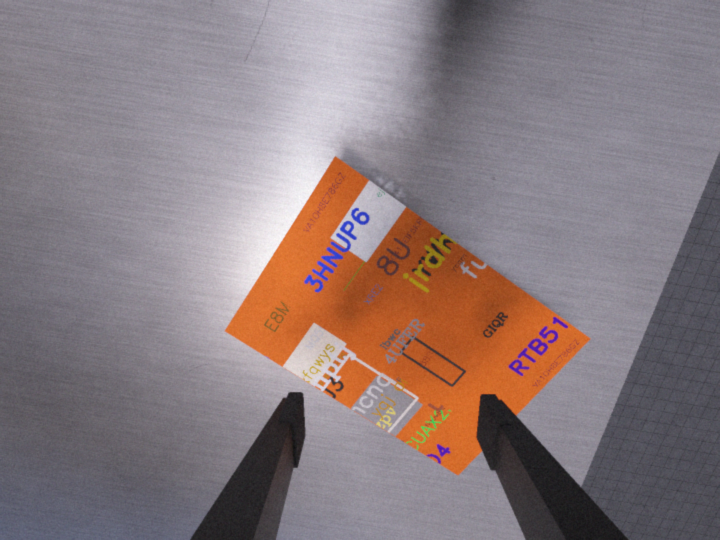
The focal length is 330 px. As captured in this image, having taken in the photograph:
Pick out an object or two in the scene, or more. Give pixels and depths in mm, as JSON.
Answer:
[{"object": "book", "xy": [399, 319], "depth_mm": 196}]

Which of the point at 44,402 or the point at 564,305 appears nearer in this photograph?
the point at 564,305

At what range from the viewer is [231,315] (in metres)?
0.223

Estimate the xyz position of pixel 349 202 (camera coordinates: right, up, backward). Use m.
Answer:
(-0.006, 0.036, -0.180)

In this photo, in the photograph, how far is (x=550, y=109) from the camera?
0.185m

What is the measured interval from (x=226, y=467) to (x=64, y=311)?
0.160 metres

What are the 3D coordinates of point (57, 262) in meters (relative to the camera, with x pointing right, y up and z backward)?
(-0.198, 0.005, -0.219)

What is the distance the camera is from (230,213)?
0.676 feet

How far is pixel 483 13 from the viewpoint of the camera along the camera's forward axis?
175 mm

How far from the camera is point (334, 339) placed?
20.0 centimetres

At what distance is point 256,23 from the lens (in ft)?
0.591

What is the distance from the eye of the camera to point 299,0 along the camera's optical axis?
0.177m

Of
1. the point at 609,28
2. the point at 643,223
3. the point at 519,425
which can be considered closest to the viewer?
the point at 519,425

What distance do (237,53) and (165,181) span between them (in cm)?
8.5

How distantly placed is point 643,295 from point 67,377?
394 mm

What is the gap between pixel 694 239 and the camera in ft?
3.337

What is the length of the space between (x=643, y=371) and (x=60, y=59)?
1544 mm

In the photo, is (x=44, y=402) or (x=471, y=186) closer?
(x=471, y=186)
